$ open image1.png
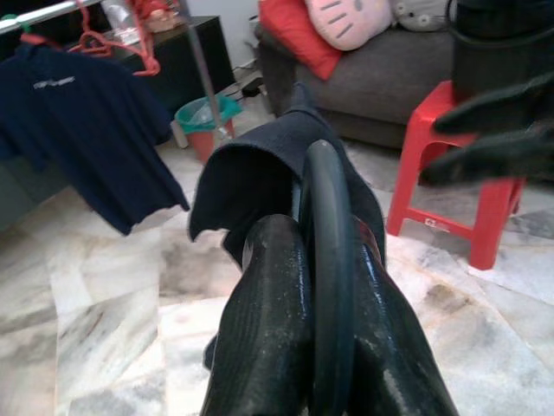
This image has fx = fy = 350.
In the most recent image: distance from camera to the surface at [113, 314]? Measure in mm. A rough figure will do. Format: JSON {"value_mm": 1136}
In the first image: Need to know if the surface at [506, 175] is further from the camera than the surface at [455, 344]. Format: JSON {"value": false}
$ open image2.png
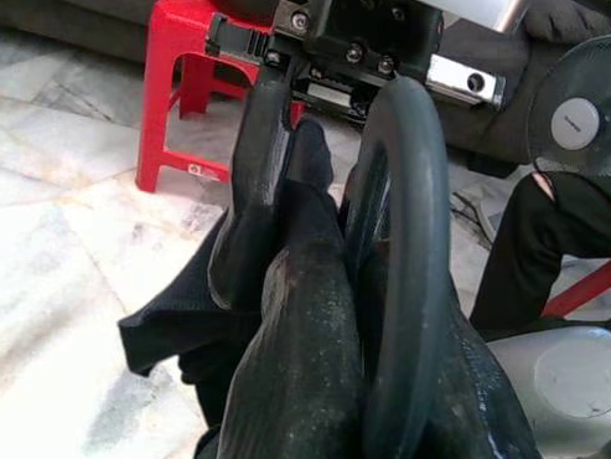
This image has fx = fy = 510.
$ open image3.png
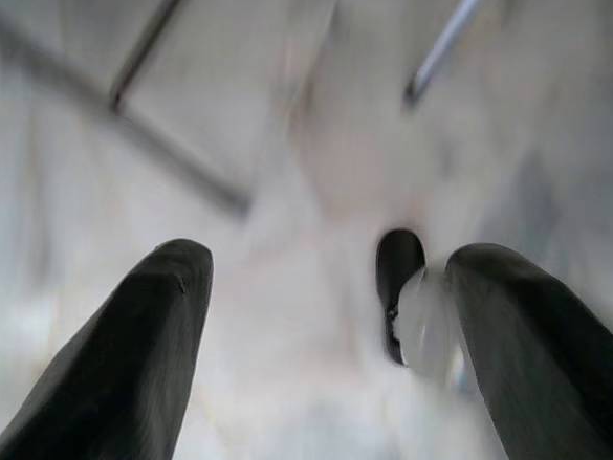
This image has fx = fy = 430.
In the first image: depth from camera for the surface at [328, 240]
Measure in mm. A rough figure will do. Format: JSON {"value_mm": 61}
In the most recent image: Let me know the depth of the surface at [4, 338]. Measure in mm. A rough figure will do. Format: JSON {"value_mm": 656}
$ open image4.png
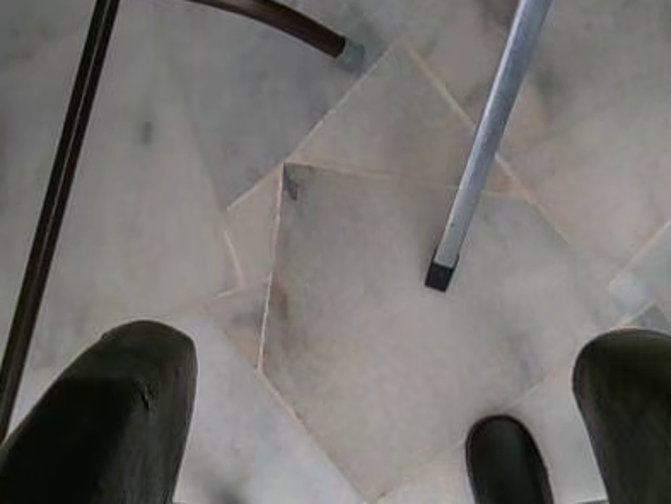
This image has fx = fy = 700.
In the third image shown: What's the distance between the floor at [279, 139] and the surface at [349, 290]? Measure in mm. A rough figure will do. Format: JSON {"value_mm": 252}
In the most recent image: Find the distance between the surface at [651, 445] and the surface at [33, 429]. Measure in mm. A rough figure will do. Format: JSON {"value_mm": 69}
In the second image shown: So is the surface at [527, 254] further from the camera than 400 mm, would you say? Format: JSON {"value": true}
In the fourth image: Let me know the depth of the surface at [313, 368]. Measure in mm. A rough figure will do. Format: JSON {"value_mm": 661}
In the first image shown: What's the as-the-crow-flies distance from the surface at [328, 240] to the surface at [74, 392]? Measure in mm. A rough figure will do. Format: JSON {"value_mm": 1186}
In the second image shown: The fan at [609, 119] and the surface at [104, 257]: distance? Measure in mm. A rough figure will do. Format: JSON {"value_mm": 1081}
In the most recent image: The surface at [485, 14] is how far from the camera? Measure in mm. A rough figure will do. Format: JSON {"value_mm": 691}
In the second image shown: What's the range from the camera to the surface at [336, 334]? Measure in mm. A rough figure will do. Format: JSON {"value_mm": 63}
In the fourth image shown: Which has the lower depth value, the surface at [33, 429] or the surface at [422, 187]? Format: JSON {"value": "surface at [33, 429]"}
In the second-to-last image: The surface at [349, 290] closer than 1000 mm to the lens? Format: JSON {"value": true}
